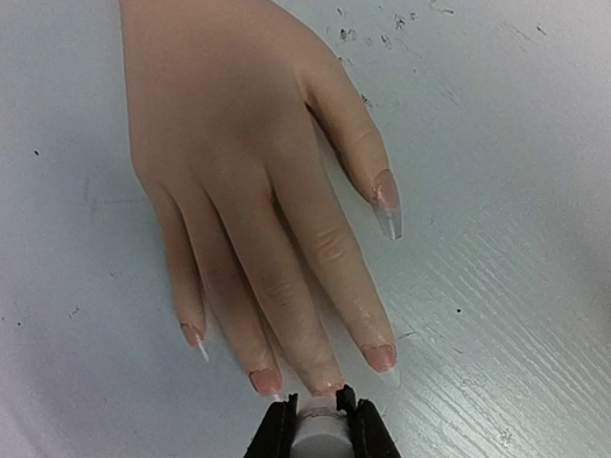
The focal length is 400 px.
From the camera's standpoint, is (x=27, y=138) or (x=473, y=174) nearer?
(x=473, y=174)

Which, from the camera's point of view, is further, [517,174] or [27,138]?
[27,138]

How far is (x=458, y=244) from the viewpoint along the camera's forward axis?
144mm

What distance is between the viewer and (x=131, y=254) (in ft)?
0.520

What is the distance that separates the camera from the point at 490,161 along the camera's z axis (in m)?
0.145

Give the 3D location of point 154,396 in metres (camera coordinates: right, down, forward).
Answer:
(-0.063, 0.070, 0.151)

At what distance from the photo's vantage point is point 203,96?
0.419ft

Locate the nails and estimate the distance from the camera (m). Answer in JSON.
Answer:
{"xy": [387, 206], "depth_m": 0.139}

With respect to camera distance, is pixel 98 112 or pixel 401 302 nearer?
pixel 401 302

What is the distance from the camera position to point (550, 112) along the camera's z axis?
0.144m

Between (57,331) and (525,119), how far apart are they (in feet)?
0.745

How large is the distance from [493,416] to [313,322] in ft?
0.273

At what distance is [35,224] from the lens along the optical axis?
167 mm

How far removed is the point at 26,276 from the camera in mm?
165

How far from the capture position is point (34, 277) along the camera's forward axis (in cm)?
16.4

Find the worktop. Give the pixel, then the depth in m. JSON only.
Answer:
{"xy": [543, 163], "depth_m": 0.142}

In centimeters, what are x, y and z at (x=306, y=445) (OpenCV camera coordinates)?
(0.0, 4.6, 7.6)

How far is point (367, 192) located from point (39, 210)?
0.155 m

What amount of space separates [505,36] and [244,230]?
0.141 m
